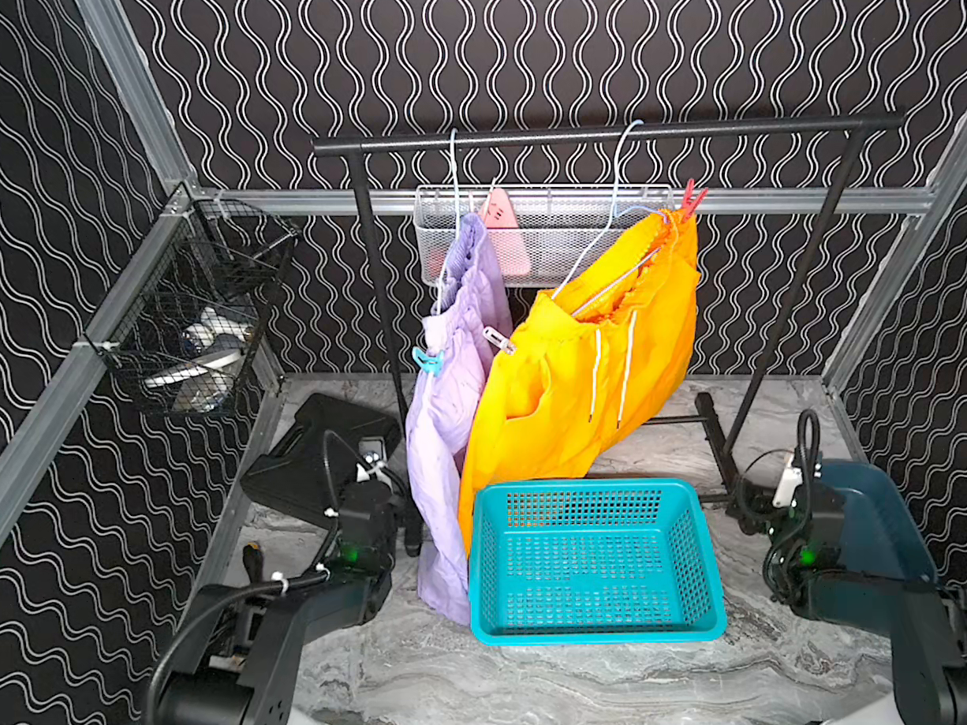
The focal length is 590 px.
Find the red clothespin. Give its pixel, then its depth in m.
(691, 203), 0.791 m
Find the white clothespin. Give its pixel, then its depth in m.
(488, 332), 0.629 m
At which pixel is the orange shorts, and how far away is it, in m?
(590, 367), 0.801 m
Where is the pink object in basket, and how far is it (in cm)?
(506, 241), 87.9 cm
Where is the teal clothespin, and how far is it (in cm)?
(427, 362), 57.5 cm
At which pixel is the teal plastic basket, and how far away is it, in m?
(555, 562), 0.972 m
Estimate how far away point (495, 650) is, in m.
0.88
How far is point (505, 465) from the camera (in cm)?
77.8
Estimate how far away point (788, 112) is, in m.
0.87
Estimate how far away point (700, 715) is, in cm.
82.6
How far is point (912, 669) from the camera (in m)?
0.49
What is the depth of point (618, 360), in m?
0.86
